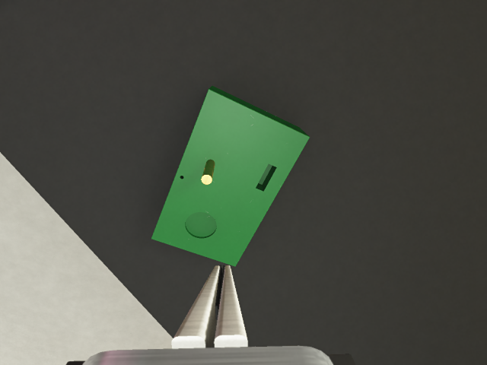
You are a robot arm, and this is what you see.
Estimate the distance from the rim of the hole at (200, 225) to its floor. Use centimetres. 0.3
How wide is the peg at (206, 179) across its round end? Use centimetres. 1.0
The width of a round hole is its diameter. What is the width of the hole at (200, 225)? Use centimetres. 3.8
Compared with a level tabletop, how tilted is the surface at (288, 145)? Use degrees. 0
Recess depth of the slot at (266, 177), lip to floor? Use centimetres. 1.8
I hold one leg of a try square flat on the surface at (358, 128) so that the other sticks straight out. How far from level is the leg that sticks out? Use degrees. 90
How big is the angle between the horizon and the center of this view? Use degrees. 65
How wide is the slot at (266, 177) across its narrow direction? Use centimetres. 1.0
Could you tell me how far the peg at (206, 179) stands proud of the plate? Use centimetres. 4.3
